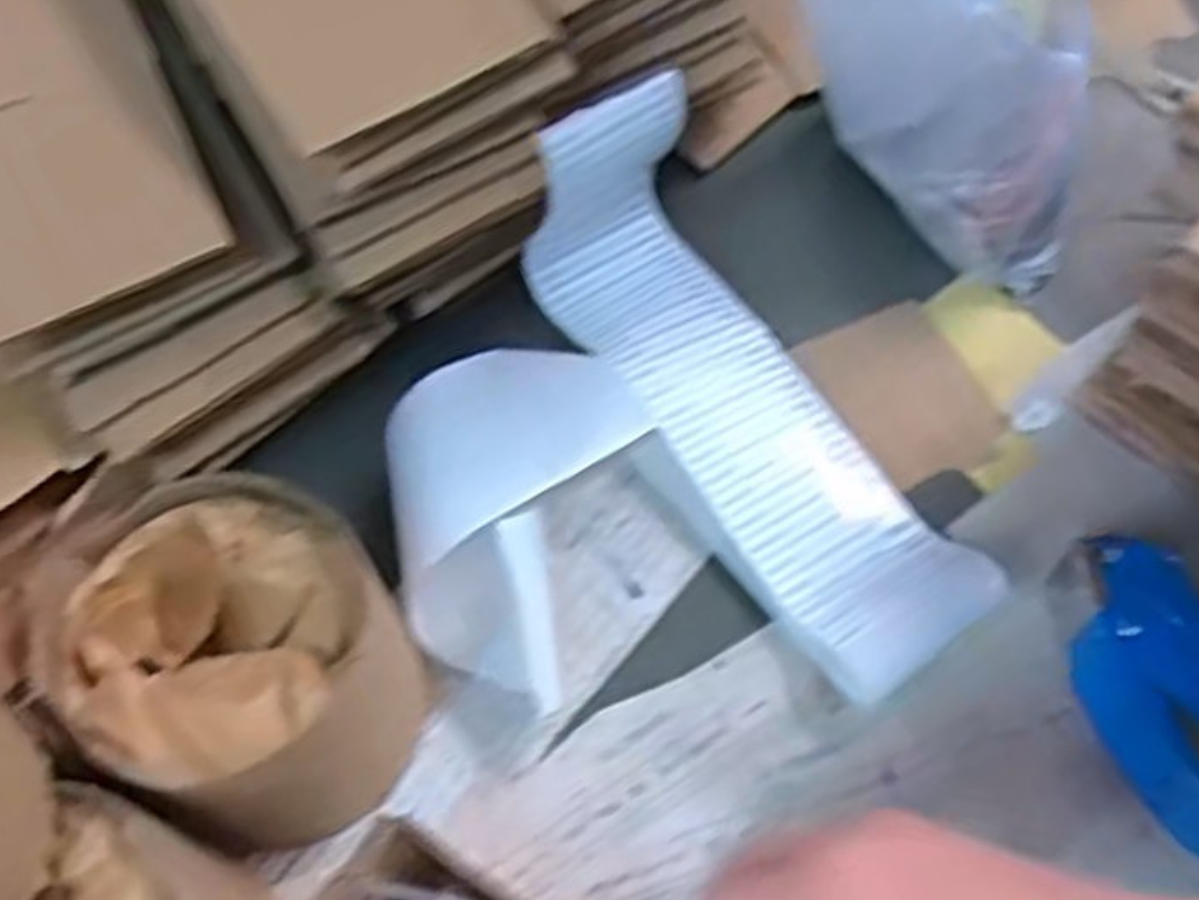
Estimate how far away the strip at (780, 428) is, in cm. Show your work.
Opposite edges: (566, 115), (921, 668)
True size ≈ 31.0 cm
Apparent size = sqrt((921 - 566)^2 + (668 - 115)^2) = 657 px
Focal length ≈ 1230 px
Distance from the camera = focal length * true size / apparent size = 1230 * 31.0 / 657 = 58.0 cm
